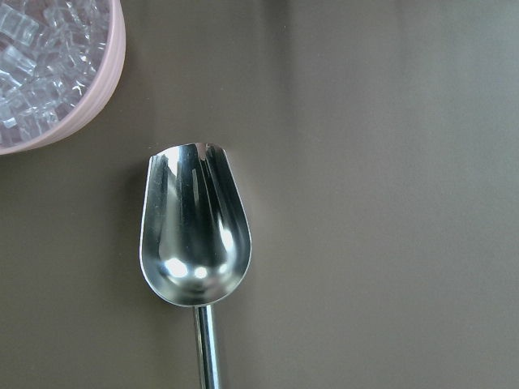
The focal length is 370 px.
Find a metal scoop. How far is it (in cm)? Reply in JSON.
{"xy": [195, 235], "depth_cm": 33.6}
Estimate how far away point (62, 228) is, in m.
0.367
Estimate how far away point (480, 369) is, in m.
0.354
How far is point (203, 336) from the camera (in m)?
0.315
